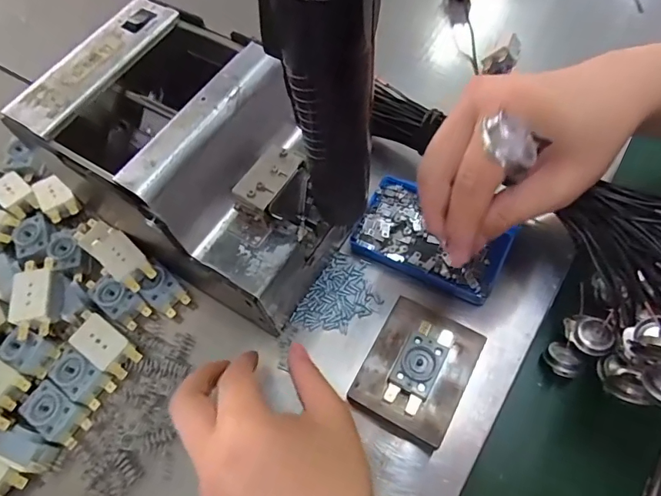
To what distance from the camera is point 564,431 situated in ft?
1.06

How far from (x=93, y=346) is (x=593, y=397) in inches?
14.16

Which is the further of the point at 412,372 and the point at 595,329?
the point at 595,329

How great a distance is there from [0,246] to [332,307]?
0.924 ft

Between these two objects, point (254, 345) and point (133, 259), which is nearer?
point (133, 259)

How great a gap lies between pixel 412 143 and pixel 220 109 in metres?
0.18

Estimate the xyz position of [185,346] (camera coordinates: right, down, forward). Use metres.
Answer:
(-0.109, 0.074, 0.343)

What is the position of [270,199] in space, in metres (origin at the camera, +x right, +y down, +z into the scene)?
(-0.036, -0.029, 0.274)

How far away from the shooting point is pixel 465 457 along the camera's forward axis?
29.9 cm

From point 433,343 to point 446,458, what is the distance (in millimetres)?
77

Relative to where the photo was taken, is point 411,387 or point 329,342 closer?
point 411,387

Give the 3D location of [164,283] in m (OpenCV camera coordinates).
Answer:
(-0.128, 0.028, 0.351)

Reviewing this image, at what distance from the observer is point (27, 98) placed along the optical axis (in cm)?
27.3

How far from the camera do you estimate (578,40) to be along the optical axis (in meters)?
0.65

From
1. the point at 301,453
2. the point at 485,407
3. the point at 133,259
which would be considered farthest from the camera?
the point at 133,259

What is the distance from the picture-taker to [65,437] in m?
0.31

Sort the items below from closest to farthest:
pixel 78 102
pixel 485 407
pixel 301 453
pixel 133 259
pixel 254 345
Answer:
pixel 301 453
pixel 78 102
pixel 485 407
pixel 133 259
pixel 254 345

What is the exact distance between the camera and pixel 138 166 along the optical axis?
0.24 metres

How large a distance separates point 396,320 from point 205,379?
0.429 feet

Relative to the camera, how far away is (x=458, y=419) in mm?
308

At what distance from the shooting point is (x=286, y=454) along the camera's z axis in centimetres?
23.7

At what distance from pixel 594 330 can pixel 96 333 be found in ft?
1.17

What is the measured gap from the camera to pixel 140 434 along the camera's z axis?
0.31 metres
